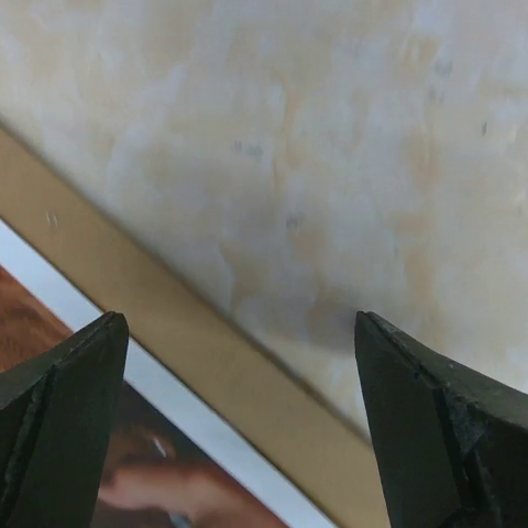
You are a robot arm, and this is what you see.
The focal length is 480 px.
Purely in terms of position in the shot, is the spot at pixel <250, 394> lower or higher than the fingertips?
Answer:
lower
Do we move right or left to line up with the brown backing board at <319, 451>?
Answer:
right
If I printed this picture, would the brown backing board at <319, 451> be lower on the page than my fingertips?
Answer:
yes
